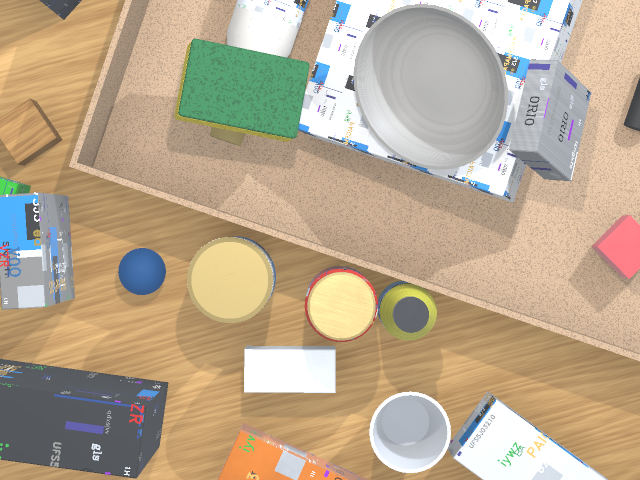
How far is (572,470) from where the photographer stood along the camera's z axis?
5.443 feet

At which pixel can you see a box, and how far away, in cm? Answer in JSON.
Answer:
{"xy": [35, 250], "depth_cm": 155.8}

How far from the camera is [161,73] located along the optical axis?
1739mm

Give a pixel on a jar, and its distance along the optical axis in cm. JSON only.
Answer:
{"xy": [341, 304], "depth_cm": 159.7}

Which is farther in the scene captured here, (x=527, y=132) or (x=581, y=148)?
(x=581, y=148)

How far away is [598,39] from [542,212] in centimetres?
16.6

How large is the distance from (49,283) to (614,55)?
21.86 inches

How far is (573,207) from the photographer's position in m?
1.74

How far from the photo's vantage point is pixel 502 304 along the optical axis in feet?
5.71

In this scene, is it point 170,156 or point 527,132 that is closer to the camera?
point 527,132

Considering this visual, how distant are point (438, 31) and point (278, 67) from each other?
144mm

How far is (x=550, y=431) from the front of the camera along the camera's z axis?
1744 mm

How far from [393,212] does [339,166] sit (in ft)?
0.21

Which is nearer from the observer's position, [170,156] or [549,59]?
[549,59]

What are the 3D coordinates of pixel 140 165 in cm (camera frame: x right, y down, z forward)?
(-16.4, -6.8, 174.0)

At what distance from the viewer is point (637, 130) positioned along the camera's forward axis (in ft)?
5.70

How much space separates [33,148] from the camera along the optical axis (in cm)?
170.0

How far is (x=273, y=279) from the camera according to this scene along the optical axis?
1652mm

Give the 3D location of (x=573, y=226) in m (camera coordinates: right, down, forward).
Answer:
(0.231, -0.012, 1.740)
